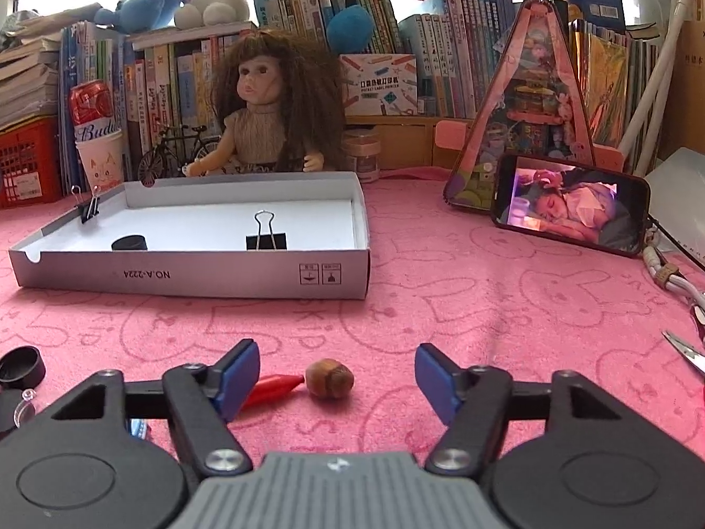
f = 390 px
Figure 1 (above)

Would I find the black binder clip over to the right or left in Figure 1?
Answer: Left
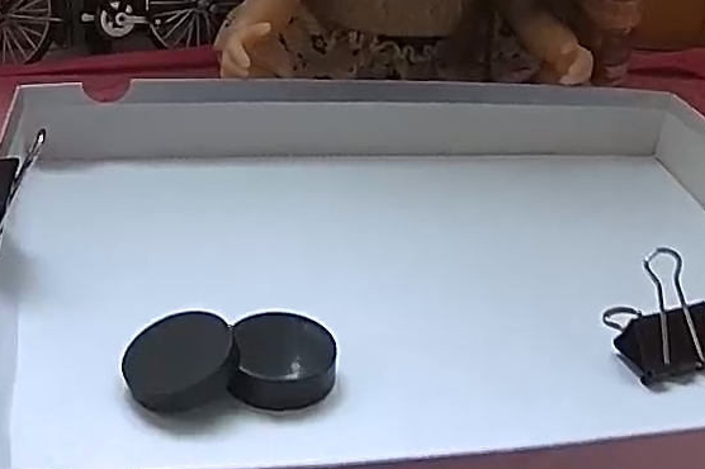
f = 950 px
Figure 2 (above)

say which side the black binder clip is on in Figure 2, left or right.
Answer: Right
